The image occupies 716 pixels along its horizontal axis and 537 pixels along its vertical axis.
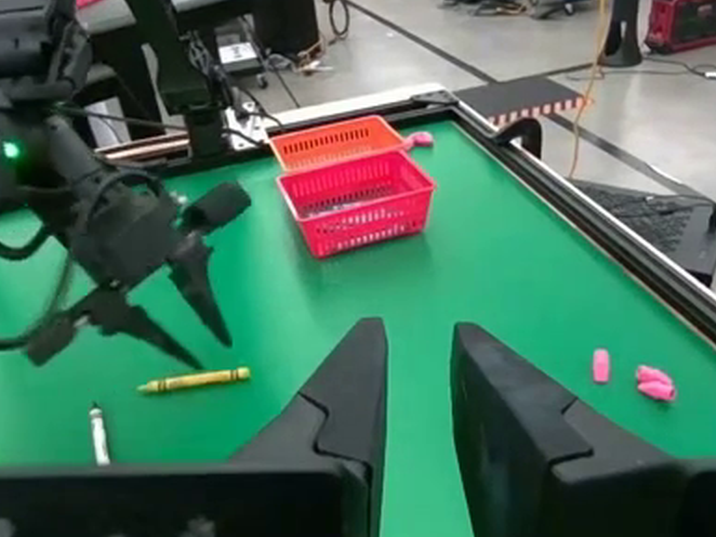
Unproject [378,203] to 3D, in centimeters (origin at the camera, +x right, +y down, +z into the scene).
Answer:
(2.1, -6.7, 61.7)

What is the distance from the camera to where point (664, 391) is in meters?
0.438

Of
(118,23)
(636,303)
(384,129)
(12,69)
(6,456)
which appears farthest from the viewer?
(118,23)

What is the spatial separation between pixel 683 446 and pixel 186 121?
714 millimetres

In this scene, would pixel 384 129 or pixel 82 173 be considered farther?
pixel 384 129

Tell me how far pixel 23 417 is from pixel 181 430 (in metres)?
0.140

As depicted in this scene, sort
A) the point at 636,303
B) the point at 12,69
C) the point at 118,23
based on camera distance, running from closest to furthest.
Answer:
the point at 12,69 < the point at 636,303 < the point at 118,23

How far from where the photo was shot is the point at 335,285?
596 mm

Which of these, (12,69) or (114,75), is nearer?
(12,69)

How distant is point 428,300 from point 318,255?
13.6 centimetres

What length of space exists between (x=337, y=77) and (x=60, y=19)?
10.396ft

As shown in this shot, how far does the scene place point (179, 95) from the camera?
80.5cm

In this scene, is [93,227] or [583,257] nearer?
[93,227]

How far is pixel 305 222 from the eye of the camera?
1.999 ft

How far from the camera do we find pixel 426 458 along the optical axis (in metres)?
0.424

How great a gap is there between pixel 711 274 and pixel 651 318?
0.644m

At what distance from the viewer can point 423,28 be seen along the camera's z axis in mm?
4076

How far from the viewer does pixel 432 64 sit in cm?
344.7

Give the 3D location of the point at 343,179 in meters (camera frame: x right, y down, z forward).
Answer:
(-0.017, -0.105, 0.706)

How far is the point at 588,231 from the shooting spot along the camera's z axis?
0.618m

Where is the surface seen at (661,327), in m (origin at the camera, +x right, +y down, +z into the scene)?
(0.253, 0.049, 0.502)

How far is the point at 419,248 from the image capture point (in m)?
0.631

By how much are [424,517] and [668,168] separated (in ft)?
7.707
